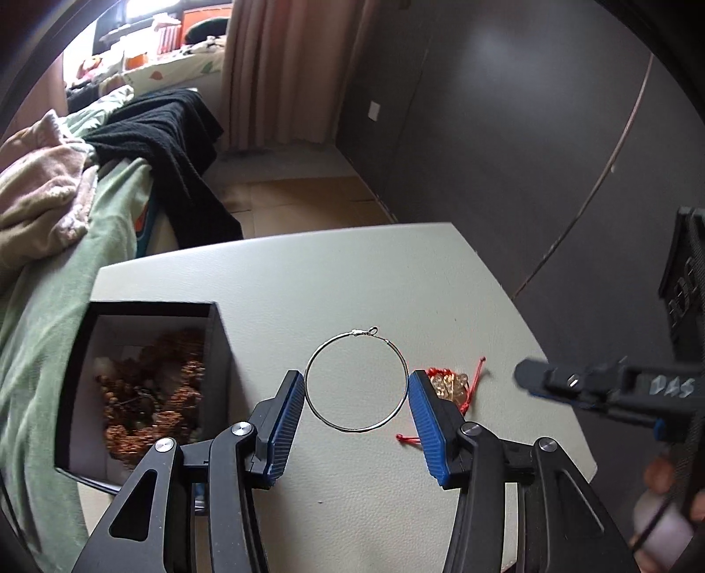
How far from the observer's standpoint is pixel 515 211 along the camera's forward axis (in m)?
0.56

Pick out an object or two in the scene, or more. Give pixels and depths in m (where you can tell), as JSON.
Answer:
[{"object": "silver hoop", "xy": [355, 381]}, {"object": "white counter", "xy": [361, 282], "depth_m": 0.250}, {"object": "bed", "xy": [49, 282]}, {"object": "black box", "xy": [146, 388], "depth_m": 0.134}]

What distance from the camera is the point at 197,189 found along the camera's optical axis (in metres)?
0.59

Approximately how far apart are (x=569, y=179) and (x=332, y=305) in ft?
1.89

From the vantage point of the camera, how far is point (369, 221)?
1071 millimetres

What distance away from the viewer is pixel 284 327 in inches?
8.18

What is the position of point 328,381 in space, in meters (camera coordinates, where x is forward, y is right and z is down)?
(0.189, -0.019, 0.054)

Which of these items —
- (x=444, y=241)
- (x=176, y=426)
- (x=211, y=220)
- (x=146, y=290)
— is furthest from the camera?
(x=211, y=220)

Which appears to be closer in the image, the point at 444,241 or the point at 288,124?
the point at 444,241

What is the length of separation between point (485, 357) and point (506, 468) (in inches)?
6.99

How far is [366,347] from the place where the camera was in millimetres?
212

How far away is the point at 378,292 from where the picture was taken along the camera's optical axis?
0.812ft

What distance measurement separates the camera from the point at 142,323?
138 mm

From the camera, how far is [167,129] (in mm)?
459

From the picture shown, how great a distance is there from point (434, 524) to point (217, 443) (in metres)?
0.16

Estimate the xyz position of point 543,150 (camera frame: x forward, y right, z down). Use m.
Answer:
(0.432, 0.433, -0.357)

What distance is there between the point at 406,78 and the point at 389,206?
1.890ft

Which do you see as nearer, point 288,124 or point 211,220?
point 211,220
